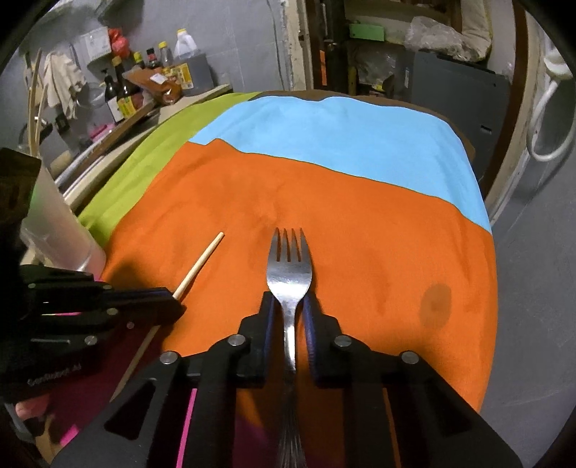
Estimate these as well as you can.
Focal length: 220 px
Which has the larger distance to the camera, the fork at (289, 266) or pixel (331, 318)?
fork at (289, 266)

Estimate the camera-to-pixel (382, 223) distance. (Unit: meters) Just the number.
0.147

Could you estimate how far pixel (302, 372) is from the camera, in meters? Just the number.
0.099

